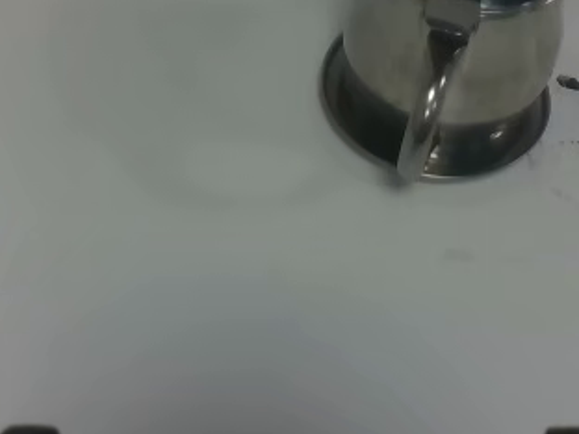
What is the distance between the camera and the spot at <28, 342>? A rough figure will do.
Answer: 39 cm
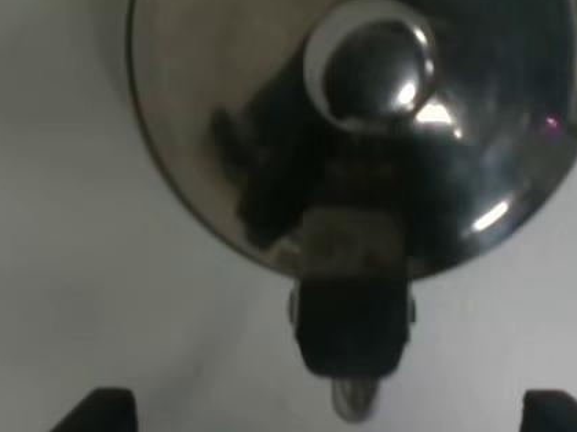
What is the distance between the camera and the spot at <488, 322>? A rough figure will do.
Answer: 23 cm
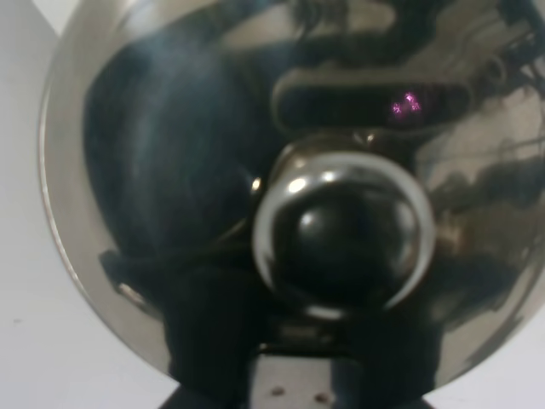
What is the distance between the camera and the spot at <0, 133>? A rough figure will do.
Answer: 30 cm
